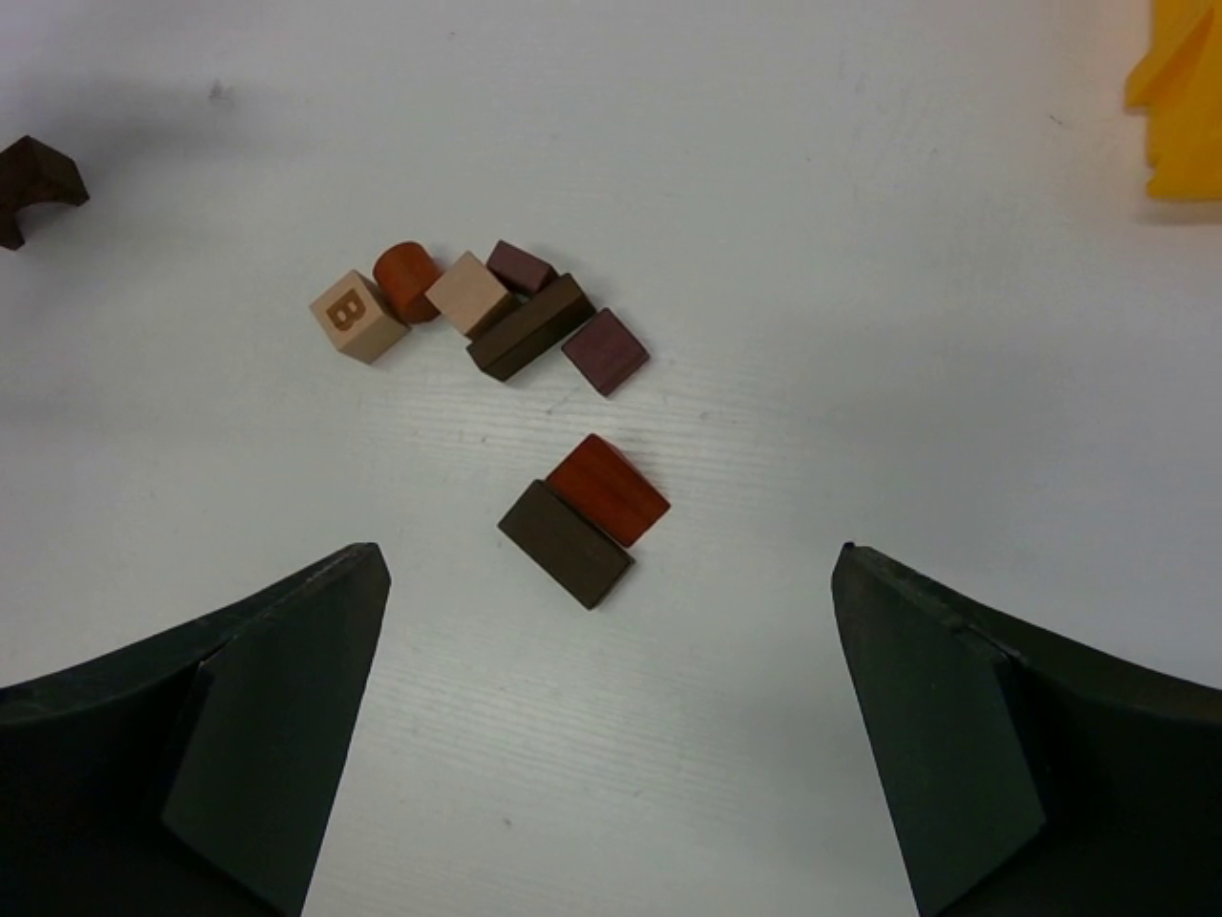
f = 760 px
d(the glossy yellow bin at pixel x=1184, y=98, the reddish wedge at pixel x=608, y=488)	11 in
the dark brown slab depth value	13 in
